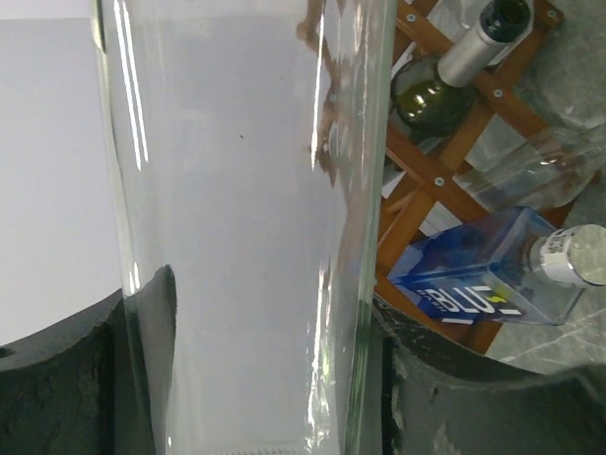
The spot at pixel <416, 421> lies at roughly 6.8 cm from the camera.
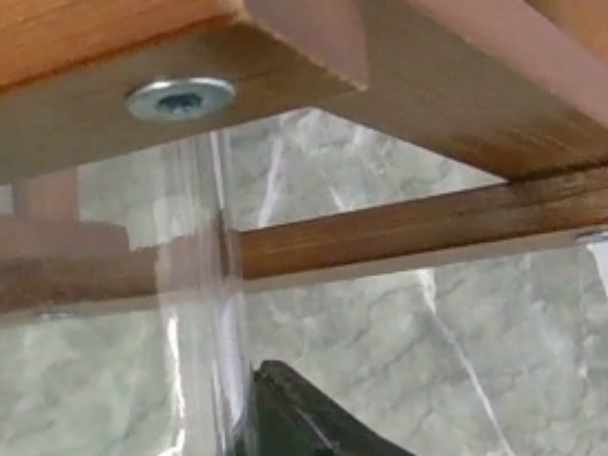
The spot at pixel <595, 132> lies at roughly 12.8 cm from the camera.
